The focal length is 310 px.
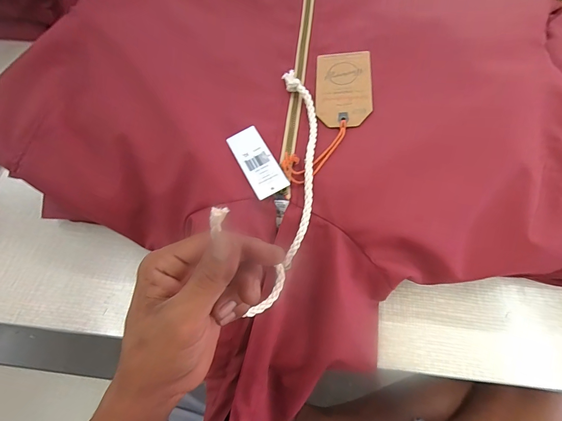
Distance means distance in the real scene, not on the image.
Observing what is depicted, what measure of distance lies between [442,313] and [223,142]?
0.954 feet

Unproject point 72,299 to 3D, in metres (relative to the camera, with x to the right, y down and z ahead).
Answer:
(-0.234, 0.100, 0.341)

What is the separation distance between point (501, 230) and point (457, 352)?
13.1cm

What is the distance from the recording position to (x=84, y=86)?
30.7 cm

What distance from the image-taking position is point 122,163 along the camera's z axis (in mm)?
289

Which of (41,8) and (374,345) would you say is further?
(41,8)

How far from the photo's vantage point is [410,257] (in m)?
0.287

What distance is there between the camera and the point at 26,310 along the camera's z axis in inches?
13.17

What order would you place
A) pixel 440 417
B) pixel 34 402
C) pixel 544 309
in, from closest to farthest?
pixel 544 309
pixel 440 417
pixel 34 402

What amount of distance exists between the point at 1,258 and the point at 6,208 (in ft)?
0.217

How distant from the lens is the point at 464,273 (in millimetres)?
285

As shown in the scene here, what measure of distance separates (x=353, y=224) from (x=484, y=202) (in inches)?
4.51

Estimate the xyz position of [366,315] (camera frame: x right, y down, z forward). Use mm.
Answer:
(87, 107, 311)

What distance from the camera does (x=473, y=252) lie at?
278 mm

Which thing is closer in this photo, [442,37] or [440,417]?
[442,37]

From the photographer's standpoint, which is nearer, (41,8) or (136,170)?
(136,170)

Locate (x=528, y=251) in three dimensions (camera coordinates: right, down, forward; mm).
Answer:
(217, 36, 267)

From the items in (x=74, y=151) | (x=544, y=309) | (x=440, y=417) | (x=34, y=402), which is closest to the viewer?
(x=74, y=151)

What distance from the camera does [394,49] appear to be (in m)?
0.335

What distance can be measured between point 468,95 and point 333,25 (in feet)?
0.575

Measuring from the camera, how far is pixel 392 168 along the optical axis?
286 mm

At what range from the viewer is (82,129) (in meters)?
0.294

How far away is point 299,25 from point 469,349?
404mm
